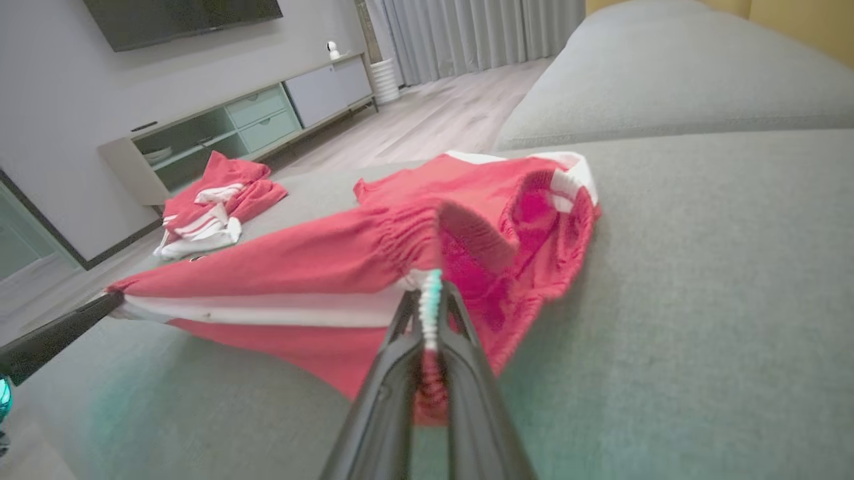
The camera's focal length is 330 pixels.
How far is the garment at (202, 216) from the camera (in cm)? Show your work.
Actual span ~ 19.6 cm
Edges: (160, 257), (259, 163)
Apparent span = sqrt((259 - 160)**2 + (257 - 163)**2) = 137 px
Depth = focal length * actual span / apparent span = 330 * 19.6 / 137 = 47.2 cm
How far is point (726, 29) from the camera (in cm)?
72.9
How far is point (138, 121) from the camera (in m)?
1.770
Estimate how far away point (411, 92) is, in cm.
341.0
